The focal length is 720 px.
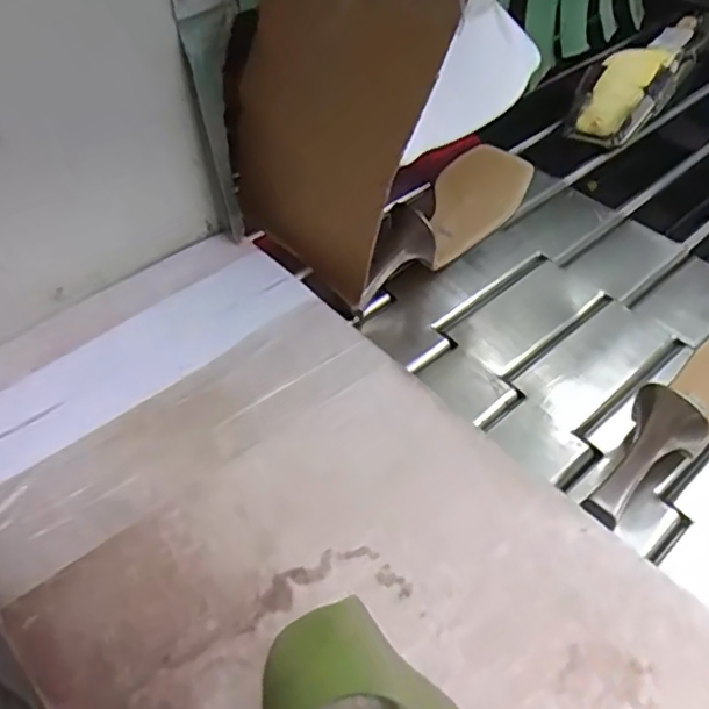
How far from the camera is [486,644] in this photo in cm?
34.5

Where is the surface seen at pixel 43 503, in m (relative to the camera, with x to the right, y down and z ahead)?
(-0.161, 0.077, 0.393)

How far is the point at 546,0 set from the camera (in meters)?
0.639

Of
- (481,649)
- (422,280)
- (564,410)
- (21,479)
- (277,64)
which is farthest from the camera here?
(422,280)

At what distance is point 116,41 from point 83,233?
0.125 metres

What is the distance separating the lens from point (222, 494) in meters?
0.394

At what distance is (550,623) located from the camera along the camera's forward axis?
34.9cm

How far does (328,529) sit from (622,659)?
0.152m

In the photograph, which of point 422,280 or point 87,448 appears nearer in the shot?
point 87,448

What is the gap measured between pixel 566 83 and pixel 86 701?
0.669 metres

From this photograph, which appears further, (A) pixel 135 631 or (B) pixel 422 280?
(B) pixel 422 280

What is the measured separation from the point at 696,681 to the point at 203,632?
22.6cm

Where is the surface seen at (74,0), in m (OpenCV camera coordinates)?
(-0.141, -0.179, 0.366)

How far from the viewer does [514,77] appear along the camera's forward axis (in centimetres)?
49.2

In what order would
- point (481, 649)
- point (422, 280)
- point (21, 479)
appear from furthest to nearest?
point (422, 280) → point (21, 479) → point (481, 649)

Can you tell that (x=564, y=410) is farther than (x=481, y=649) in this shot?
Yes

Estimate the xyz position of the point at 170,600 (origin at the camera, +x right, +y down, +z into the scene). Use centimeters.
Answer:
(-8.7, 11.7, 35.9)

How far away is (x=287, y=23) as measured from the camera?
0.421m

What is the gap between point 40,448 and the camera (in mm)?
419

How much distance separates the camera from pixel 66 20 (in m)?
0.379

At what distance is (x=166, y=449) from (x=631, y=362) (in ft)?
1.071

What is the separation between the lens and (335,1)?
39.2 cm

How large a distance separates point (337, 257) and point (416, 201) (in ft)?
0.380
